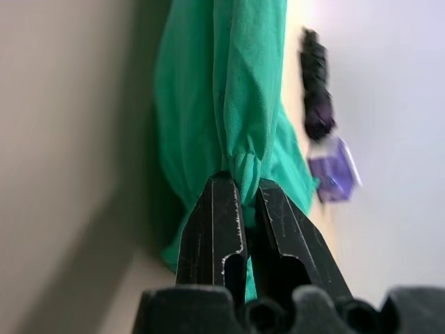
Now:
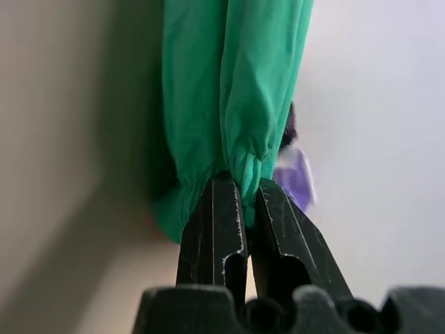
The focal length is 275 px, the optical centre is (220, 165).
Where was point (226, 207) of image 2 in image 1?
on the gripper
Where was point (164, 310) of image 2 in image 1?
on the gripper
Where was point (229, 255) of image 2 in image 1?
on the gripper
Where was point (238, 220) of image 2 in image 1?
on the gripper
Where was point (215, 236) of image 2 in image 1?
on the gripper
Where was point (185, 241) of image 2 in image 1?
on the gripper
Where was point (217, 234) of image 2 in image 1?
on the gripper
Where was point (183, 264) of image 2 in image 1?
on the gripper
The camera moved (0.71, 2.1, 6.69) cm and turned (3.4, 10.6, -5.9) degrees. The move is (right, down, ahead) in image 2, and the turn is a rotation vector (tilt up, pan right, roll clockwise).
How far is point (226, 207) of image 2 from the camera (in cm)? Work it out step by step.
In image 1: it moves with the camera, so can't triangulate
Estimated depth ≈ 6.9 cm
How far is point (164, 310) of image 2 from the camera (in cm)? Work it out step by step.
In image 1: it moves with the camera, so can't triangulate
Estimated depth ≈ 4.6 cm
